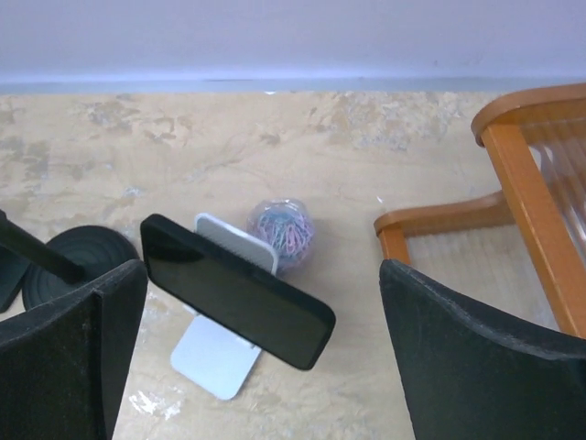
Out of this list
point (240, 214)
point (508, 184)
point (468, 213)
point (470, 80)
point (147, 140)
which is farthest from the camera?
point (470, 80)

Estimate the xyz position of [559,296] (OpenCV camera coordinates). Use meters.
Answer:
(0.128, 0.037, 0.198)

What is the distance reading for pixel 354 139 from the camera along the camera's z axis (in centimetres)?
43.6

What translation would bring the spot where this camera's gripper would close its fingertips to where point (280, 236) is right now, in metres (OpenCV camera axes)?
(0.000, -0.004, 0.199)

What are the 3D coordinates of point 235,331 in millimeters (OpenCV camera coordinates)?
(-43, 84, 295)

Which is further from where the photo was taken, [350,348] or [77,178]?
[77,178]

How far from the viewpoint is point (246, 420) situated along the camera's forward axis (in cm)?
31.6

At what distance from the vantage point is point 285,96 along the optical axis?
467mm

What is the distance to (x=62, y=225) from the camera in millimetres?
400

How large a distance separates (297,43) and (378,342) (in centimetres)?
32.6

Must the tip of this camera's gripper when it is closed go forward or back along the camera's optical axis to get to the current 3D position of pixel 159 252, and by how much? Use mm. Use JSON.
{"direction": "forward", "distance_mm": 132}

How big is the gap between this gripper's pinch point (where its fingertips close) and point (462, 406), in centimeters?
8.1

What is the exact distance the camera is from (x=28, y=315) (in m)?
0.089

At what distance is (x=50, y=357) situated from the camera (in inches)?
3.11

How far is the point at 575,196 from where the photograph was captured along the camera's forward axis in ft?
0.794

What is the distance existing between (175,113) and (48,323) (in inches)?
16.42

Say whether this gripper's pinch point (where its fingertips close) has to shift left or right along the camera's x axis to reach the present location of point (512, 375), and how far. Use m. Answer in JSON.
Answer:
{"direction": "right", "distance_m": 0.050}

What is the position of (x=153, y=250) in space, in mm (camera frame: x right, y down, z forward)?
(-102, 22, 283)

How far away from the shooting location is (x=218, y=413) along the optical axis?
1.045 ft

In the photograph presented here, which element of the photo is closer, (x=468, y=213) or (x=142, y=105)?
(x=468, y=213)

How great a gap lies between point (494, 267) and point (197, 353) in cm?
27.4

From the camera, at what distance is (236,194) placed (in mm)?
410

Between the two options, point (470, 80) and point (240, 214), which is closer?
point (240, 214)

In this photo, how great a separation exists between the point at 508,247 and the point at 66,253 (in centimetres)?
41.4

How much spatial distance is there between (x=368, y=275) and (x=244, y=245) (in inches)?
6.06

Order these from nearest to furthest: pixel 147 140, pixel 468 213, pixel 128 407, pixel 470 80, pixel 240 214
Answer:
pixel 128 407 < pixel 468 213 < pixel 240 214 < pixel 147 140 < pixel 470 80

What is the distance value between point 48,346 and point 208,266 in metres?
0.184
